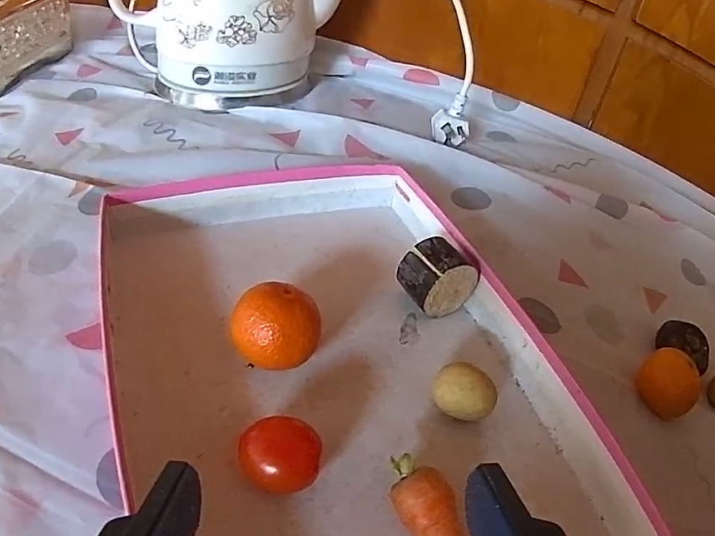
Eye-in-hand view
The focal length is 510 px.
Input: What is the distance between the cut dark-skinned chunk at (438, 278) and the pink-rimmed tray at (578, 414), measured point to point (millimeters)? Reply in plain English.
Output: The cut dark-skinned chunk at (438, 278) and the pink-rimmed tray at (578, 414) are 91 mm apart.
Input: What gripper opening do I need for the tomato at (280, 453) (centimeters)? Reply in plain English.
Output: The physical width of the tomato at (280, 453) comes out to 3.0 cm.
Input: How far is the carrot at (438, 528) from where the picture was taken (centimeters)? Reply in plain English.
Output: The z-distance from the camera to the carrot at (438, 528) is 16.8 cm.
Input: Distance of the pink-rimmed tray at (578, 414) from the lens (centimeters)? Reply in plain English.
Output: The pink-rimmed tray at (578, 414) has a depth from the camera of 20.4 cm.
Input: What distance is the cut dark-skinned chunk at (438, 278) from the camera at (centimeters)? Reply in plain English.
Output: The cut dark-skinned chunk at (438, 278) has a depth from the camera of 23.9 cm.
